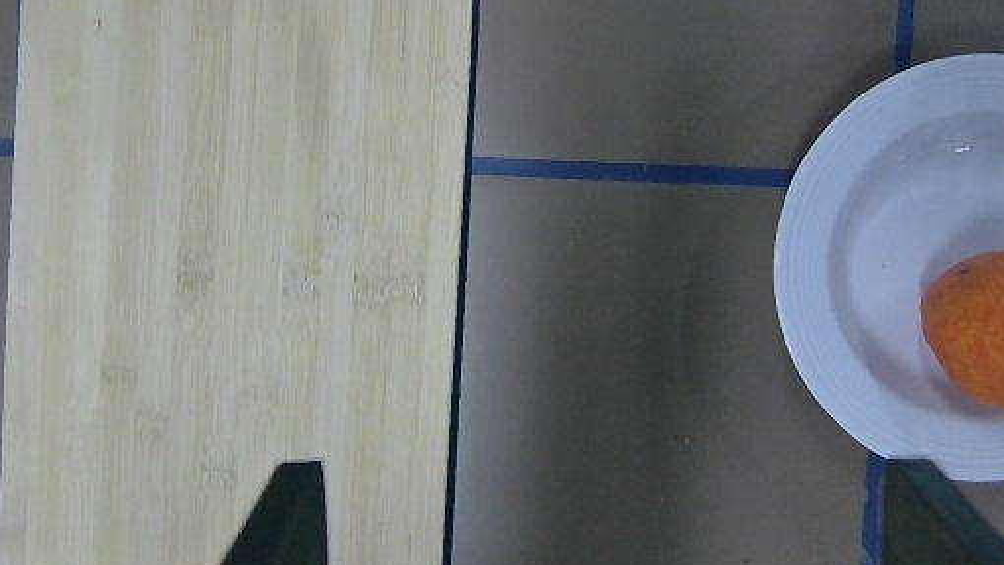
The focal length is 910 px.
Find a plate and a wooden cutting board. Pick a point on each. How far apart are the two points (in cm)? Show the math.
Plate: pixel (977, 152), depth ≈ 49.2 cm
Wooden cutting board: pixel (237, 166), depth ≈ 49.0 cm
Gap in the image plane ≈ 39.9 cm
Depth gap = 49.2 - 49.0 = 0.2 cm
Distance = √(gap in the image plane² + depth gap²) = √(39.9² + 0.2²) = 39.9 cm
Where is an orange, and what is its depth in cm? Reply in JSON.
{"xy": [1003, 327], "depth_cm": 45.6}
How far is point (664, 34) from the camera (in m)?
0.502
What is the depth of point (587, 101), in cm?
50.3
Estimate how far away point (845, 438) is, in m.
0.513
